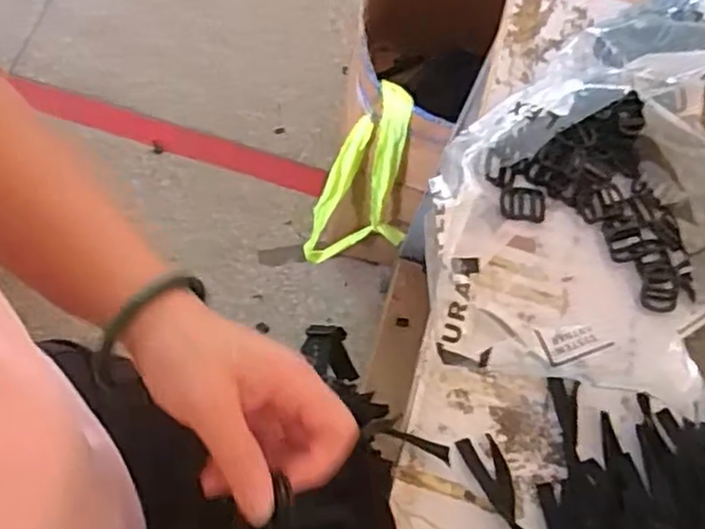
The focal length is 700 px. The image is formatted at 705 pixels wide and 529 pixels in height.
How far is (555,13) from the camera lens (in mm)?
620

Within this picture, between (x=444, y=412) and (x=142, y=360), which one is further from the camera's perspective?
(x=444, y=412)

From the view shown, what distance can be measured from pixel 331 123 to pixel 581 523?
3.387 ft

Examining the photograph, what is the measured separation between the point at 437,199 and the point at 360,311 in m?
0.78

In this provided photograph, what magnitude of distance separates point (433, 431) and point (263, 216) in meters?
0.89

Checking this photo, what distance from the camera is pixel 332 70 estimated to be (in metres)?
1.43

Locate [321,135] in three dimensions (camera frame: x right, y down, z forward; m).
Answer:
(-0.061, -0.249, 1.363)

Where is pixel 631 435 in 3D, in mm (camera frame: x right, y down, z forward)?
(189, 116, 485)

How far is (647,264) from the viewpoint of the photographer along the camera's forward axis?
537mm

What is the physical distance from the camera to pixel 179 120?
137.8 centimetres

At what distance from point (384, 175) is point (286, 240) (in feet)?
1.24

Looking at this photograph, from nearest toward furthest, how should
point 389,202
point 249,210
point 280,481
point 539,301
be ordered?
point 280,481, point 539,301, point 389,202, point 249,210

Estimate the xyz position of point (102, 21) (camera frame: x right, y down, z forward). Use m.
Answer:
(-0.510, -0.495, 1.417)

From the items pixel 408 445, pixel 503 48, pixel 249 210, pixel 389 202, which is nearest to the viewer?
pixel 408 445

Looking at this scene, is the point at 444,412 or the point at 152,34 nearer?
the point at 444,412

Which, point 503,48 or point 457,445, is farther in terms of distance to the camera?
point 503,48

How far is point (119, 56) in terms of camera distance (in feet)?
4.59

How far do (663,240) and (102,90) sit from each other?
1.15m

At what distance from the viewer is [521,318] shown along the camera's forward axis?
51.5 cm

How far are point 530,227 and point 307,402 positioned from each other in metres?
0.27

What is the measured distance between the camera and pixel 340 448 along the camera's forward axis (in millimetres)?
342

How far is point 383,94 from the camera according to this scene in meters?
0.86

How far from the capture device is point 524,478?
1.562ft
